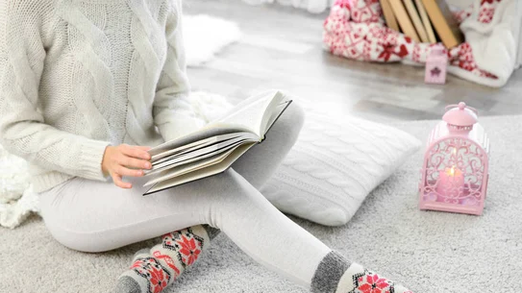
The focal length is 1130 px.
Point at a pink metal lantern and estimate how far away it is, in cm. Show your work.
Location: (456, 163)
Opposite edges: (450, 211), (463, 103)
Apparent size = √((463 - 450)² + (211 - 103)²) = 109 px
Actual size ≈ 24.1 cm
Depth = focal length · actual size / apparent size = 1130 · 24.1 / 109 = 249.8 cm
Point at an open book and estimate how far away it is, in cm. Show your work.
Location: (214, 143)
Opposite edges: (143, 185), (289, 101)
Apparent size = √((289 - 143)² + (185 - 101)²) = 168 px
Actual size ≈ 29.2 cm
Depth = focal length · actual size / apparent size = 1130 · 29.2 / 168 = 196.4 cm
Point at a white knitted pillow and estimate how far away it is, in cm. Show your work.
Location: (336, 166)
Opposite edges: (271, 201), (404, 132)
Apparent size = √((404 - 271)² + (201 - 132)²) = 150 px
Actual size ≈ 33.4 cm
Depth = focal length · actual size / apparent size = 1130 · 33.4 / 150 = 251.6 cm
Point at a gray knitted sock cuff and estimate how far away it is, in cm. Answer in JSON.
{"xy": [329, 274], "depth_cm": 203.6}
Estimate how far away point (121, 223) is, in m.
2.19
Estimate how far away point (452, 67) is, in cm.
338.4
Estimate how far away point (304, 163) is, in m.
2.50
